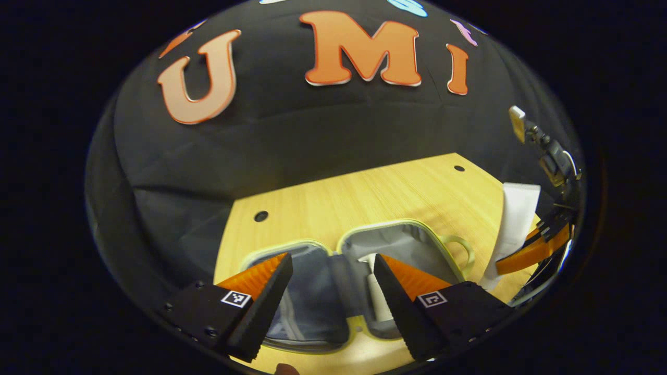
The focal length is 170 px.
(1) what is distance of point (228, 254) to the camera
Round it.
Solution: 16 in
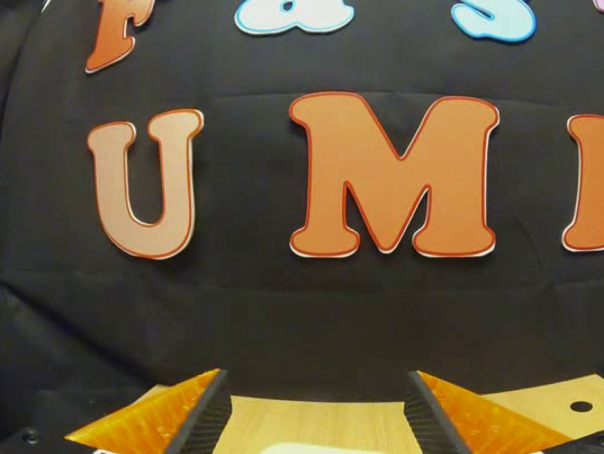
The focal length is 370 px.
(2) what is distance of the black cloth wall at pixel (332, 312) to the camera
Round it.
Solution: 27 in
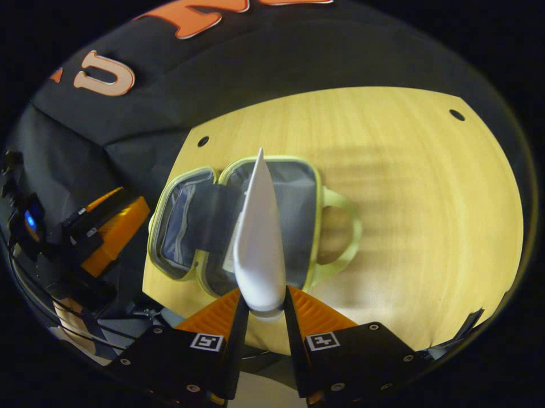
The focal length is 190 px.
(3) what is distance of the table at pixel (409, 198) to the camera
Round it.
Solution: 11 in
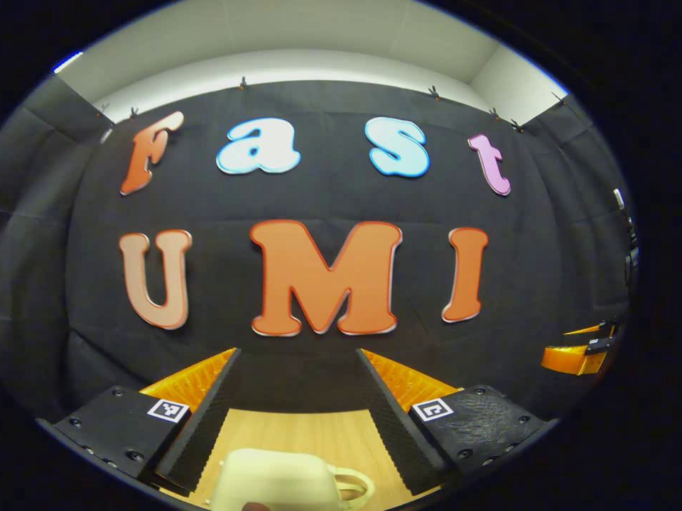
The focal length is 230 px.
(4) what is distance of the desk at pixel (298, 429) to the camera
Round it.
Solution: 14 in
